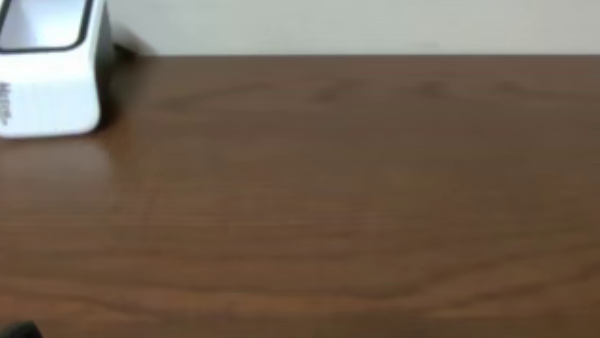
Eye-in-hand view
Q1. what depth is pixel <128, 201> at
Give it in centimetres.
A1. 41.5 centimetres

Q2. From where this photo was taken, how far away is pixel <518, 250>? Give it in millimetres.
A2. 357 millimetres

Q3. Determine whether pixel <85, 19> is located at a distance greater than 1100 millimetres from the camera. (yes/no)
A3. no

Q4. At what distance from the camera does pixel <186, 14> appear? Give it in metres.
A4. 0.595 metres

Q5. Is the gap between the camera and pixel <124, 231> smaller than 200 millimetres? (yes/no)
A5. no

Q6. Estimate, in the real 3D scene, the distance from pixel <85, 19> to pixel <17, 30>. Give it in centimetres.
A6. 5.2 centimetres

